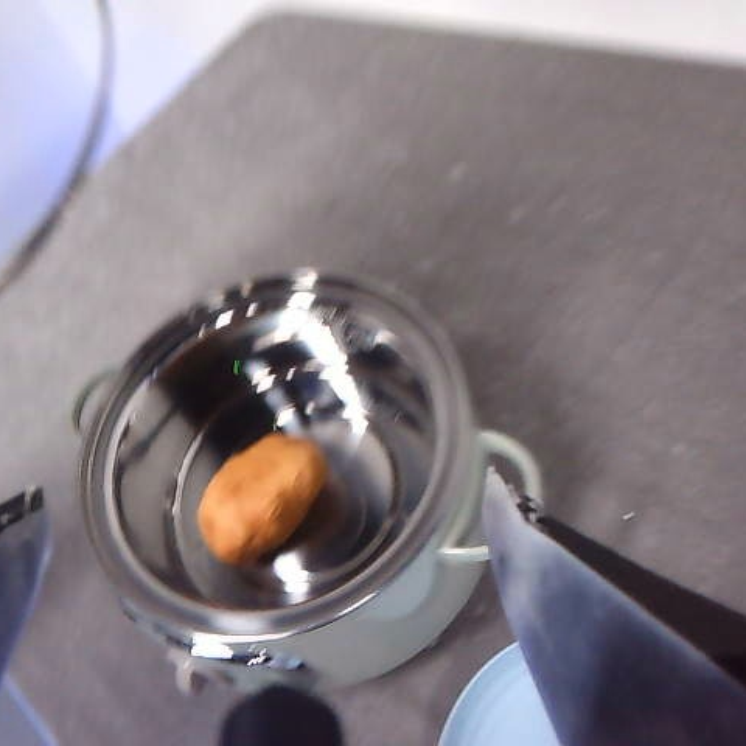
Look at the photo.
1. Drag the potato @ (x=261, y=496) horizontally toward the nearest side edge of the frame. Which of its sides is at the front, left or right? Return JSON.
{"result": "left"}
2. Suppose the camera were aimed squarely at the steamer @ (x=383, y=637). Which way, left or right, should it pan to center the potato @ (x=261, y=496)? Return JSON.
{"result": "left"}
